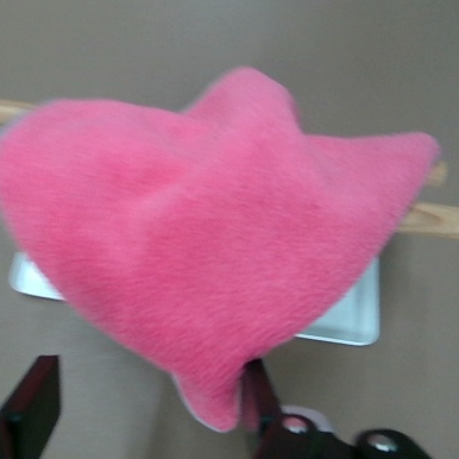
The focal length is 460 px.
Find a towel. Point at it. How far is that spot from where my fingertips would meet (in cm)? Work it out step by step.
Where the fingertips would meet: pixel (150, 376), depth ≈ 16.4 cm
Towel: pixel (200, 222), depth ≈ 15.2 cm
Forward = object depth - fingertip depth = 15.2 - 16.4 = -1.2 cm
Right of the fingertips ≈ 1.7 cm
Down from the fingertips ≈ -5.6 cm
Straight-line distance = √(forward² + right² + down²) = √((-1.2)² + 1.7² + (-5.6)²) = 6.0 cm
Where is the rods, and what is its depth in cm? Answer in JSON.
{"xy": [445, 225], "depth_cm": 19.0}
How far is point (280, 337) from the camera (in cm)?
14.7
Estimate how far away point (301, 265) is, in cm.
15.0
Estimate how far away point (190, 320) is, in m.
0.150
